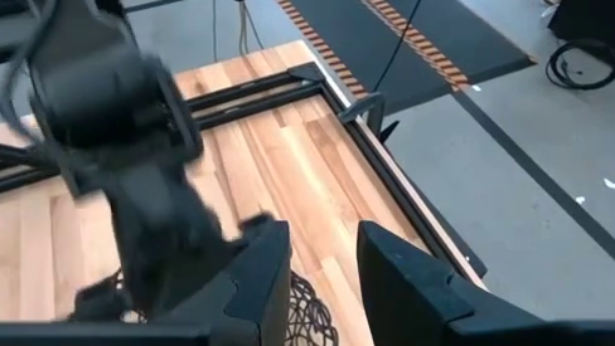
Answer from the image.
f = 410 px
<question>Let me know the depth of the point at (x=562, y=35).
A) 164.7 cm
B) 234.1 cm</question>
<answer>B</answer>
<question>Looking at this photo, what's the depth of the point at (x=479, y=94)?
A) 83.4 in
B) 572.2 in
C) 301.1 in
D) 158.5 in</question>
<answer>A</answer>
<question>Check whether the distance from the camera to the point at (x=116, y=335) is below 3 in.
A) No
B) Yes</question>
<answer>B</answer>
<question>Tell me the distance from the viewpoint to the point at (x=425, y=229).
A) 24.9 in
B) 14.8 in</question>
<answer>A</answer>
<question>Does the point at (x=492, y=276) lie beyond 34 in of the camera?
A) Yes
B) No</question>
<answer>A</answer>
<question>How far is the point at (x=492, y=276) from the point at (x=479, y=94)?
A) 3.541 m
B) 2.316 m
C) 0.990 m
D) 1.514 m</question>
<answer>C</answer>
